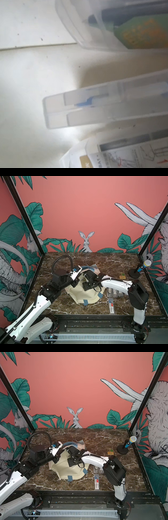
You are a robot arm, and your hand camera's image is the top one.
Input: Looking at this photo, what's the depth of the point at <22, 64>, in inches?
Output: 6.3 inches.
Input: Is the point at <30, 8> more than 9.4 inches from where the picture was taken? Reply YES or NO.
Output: NO.
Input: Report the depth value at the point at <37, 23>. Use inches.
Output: 5.0 inches.
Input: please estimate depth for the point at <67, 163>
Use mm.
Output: 139 millimeters.
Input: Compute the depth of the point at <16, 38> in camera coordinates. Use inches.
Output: 5.7 inches.
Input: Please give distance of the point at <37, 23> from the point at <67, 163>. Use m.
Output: 0.096 meters.
